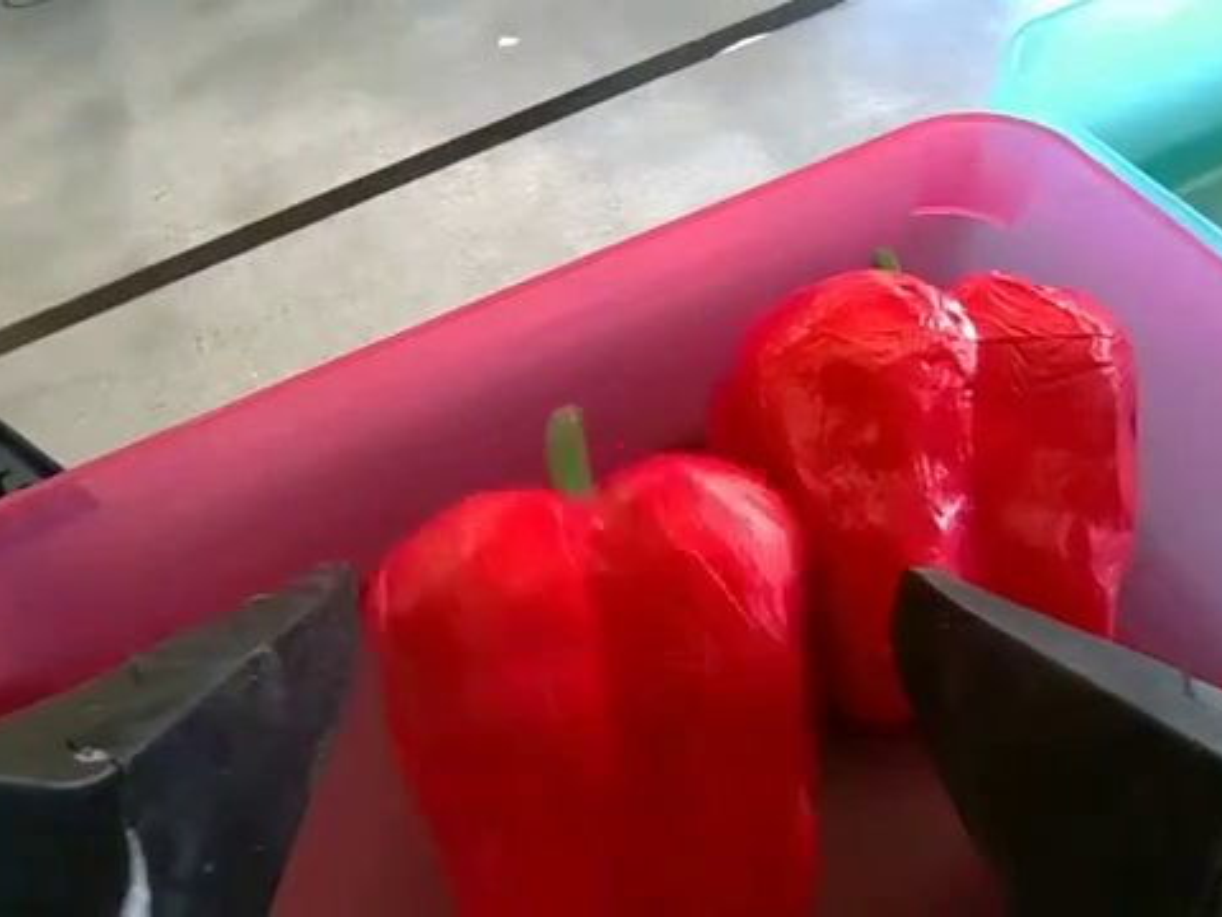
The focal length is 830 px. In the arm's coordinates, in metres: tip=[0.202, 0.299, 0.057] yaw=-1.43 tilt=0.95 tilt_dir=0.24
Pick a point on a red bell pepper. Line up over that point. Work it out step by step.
Red bell pepper: at (584, 612)
Going straight down, the gripper lands at: (625, 612)
Error right in the image ≈ -0.005 m
Error up in the image ≈ -0.003 m
Image right, in the arm's axes = (cos(yaw), sin(yaw)) = (cos(-1.43), sin(-1.43)) = (0.140, -0.990)
Image up, in the arm's axes = (-sin(yaw), cos(yaw)) = (0.990, 0.140)
Move = error right × image right + error up × image up = -0.005 × (0.140, -0.990) + (-0.003) × (0.990, 0.140) = (-0.004, 0.005) m
Target = tip + move = (0.202, 0.299) + (-0.004, 0.005) = (0.198, 0.304) m
Distance to move = √((-0.004)² + 0.005²) = 0.006 m
Already lined up (within 0.02 m)? 0.006 < 0.02, so yes
